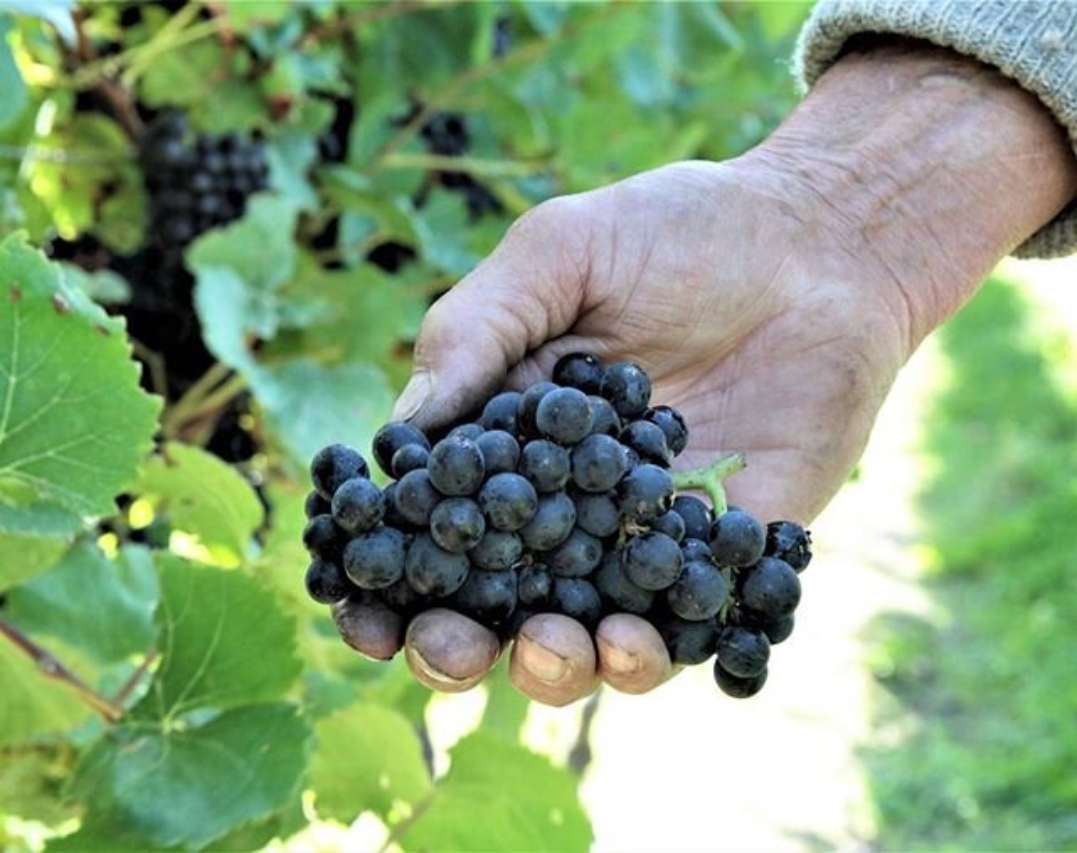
Width-wise, the bunch of grapes at 556,525 comes in at 0.070 m.
Width-wise, the single grape at 435,567 comes in at 0.015 m.
The true length of the bunch of grapes at 556,525, not its pixel size, is 0.120 m.
The camera sees the single grape at 435,567 at a depth of 0.561 m.
Looking through the camera, the grape stem at 710,478 is about 0.608 m away.
From the viewpoint of this photo, the bunch of grapes at 556,525 is 0.566 m away.
